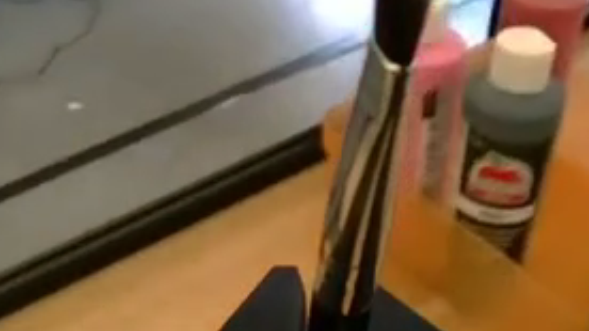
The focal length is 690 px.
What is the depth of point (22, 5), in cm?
279.8
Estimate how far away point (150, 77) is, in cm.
230.7
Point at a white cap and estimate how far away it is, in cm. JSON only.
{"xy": [526, 50], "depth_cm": 32.4}
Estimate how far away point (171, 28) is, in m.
2.578
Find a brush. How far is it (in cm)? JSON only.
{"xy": [370, 163], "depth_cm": 7.8}
